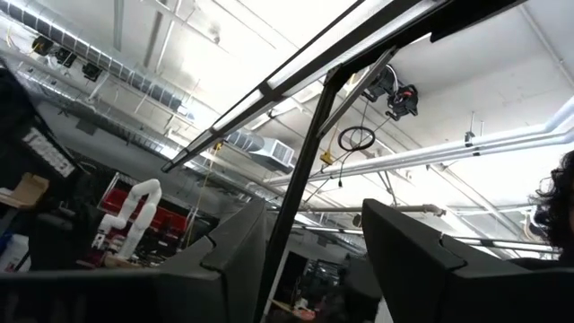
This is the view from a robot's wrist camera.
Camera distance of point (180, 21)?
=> About 2.87 m
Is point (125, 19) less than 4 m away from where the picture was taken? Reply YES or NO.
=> YES
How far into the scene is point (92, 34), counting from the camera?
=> About 3.57 m
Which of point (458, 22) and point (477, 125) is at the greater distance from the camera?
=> Point (477, 125)
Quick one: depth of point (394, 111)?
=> About 2.53 m
